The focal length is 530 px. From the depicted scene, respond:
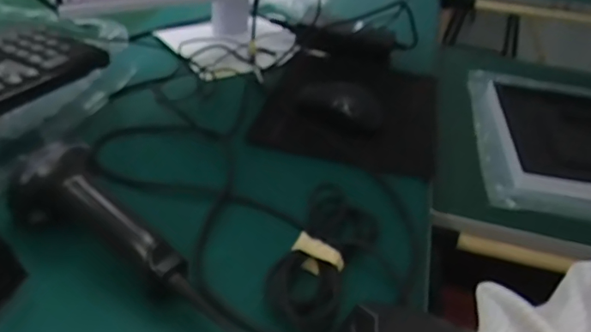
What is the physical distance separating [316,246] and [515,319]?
157 mm

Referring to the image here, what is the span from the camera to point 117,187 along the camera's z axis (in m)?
0.494

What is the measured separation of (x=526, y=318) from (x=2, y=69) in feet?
1.549

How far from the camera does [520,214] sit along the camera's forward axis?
54.5 centimetres

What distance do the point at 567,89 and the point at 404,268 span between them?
0.416 m

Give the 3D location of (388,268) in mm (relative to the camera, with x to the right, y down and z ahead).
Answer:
(75, 82, 428)

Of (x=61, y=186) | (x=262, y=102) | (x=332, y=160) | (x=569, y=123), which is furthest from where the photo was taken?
(x=569, y=123)

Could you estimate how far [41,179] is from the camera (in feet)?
1.353

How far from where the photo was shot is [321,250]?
420mm

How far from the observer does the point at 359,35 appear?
2.199 ft

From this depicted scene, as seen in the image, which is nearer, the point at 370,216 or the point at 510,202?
the point at 370,216

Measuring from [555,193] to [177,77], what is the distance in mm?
461

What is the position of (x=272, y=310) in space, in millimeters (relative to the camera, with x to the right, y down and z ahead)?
(-17, 103, 380)

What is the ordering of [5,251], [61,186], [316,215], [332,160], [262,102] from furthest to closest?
[262,102]
[332,160]
[316,215]
[61,186]
[5,251]

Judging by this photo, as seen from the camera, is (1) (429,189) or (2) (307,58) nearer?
(1) (429,189)

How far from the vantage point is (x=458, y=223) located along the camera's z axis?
536 mm

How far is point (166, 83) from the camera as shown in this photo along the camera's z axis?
0.666 m

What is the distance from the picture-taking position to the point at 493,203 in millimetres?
555

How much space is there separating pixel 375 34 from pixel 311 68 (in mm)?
98

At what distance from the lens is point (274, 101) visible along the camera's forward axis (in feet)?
2.060

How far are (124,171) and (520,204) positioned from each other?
396 mm

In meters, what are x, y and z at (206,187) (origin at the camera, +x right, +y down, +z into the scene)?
(-0.082, 0.020, 0.492)

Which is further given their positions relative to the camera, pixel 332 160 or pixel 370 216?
pixel 332 160
